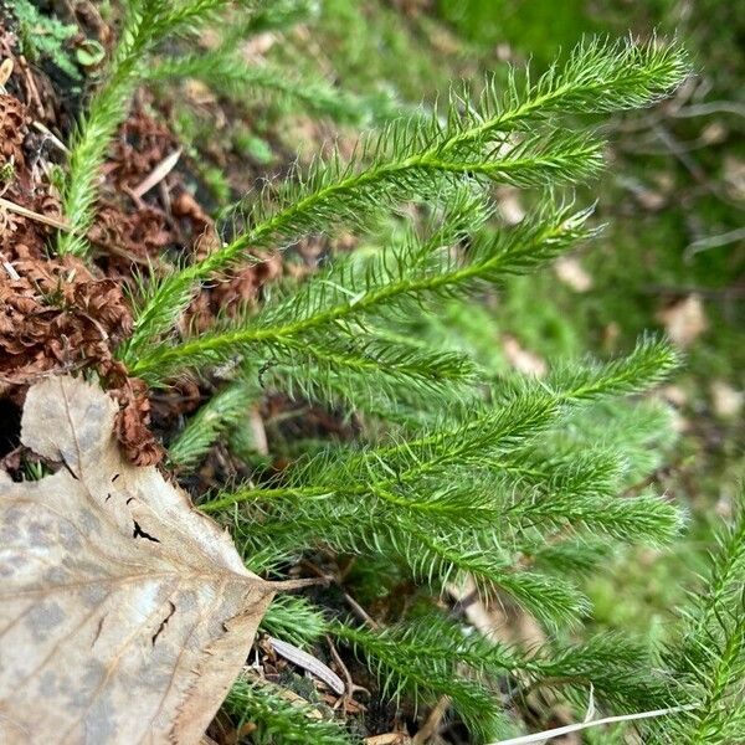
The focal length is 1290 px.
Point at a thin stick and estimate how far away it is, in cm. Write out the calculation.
Pixel: (587, 724)
Edge pixels: (491, 744), (692, 707)
Size in the image = √((692 − 491)² + (744 − 707)²) = 204 px
Real size ≈ 3.7 cm
Distance = focal length × real size / size in the image = 1290 × 3.7 / 204 = 23.4 cm
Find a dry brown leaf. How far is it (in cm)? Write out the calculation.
Pixel: (684, 320)
Edge pixels: (673, 340), (698, 296)
Size in the image = √((698 − 673)² + (340 − 296)²) = 51 px
Real size ≈ 1.7 cm
Distance = focal length × real size / size in the image = 1290 × 1.7 / 51 = 43.0 cm
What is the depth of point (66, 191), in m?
0.261
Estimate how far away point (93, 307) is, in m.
0.241
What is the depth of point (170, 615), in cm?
22.1
